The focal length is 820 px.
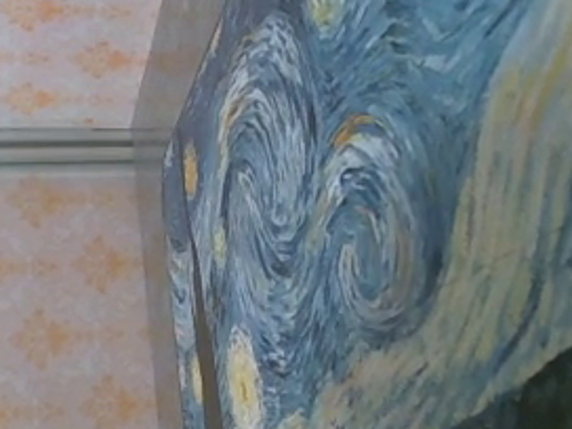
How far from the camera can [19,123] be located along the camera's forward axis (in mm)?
793

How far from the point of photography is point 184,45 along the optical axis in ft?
1.769

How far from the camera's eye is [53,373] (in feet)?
2.472

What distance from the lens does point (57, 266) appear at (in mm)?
792

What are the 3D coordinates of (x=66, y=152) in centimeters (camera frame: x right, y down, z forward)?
(-22.1, -6.2, 81.2)

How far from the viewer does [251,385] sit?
14.6 cm

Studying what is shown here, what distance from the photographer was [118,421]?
75.4cm

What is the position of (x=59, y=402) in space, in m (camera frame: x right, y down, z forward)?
(-0.212, 0.176, 0.745)

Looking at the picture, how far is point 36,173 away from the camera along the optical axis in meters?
0.820

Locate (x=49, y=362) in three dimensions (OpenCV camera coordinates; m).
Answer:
(-0.225, 0.140, 0.756)

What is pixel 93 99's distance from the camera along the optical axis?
77.2 centimetres

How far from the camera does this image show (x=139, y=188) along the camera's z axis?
0.758 m
